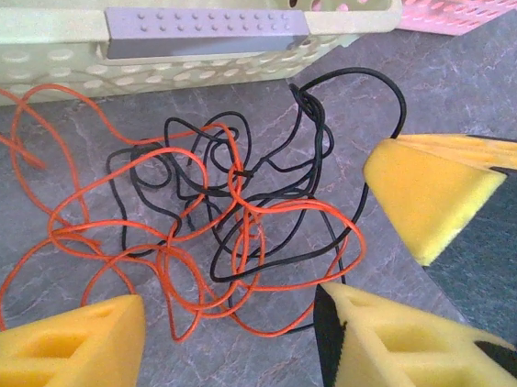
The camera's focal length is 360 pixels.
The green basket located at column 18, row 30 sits 93 mm from the gripper's fingertips.
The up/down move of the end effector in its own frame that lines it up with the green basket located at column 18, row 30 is 63 mm up.
